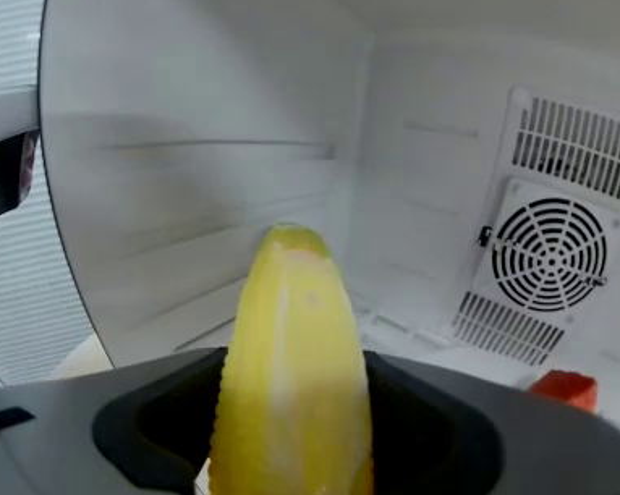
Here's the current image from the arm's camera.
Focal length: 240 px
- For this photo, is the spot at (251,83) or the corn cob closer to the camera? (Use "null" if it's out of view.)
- the corn cob
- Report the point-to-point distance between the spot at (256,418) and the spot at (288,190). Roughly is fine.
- approximately 6 in
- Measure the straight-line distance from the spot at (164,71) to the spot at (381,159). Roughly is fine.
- approximately 7 in
